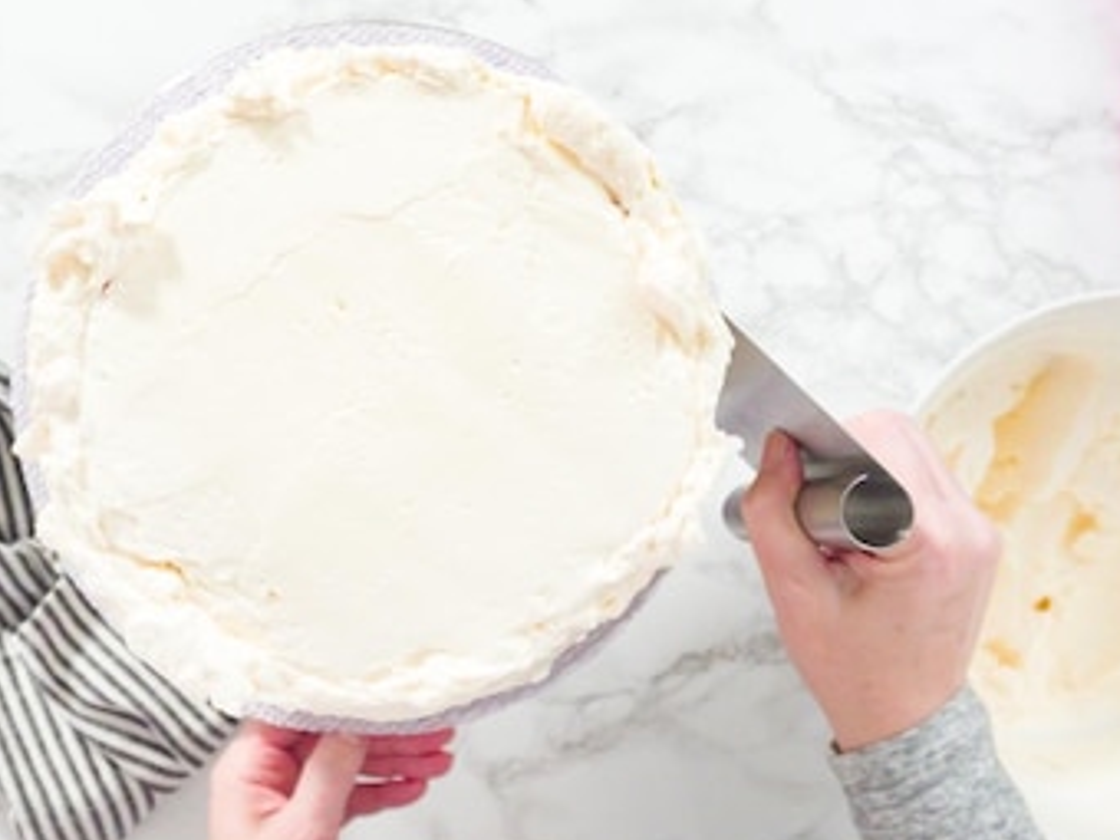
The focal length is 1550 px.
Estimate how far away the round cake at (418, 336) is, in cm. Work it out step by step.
Edges: (15, 390), (718, 390)
Actual size ≈ 26.3 cm
Apparent size = 718 - 15 = 703 px
Depth = focal length * actual size / apparent size = 1550 * 26.3 / 703 = 58.0 cm
